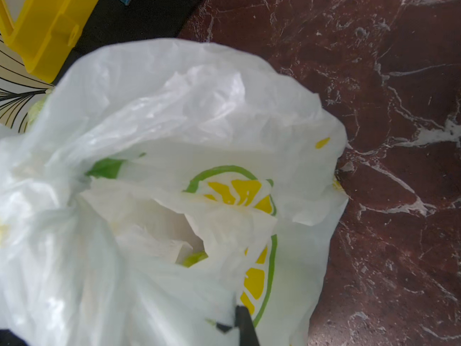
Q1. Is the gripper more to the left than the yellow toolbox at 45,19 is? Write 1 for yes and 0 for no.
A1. 0

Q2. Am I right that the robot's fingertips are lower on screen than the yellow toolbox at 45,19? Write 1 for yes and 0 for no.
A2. 1

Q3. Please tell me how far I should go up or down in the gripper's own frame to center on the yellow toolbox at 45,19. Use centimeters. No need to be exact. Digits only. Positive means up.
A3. 12

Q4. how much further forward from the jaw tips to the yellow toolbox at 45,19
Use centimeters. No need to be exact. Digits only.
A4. 28

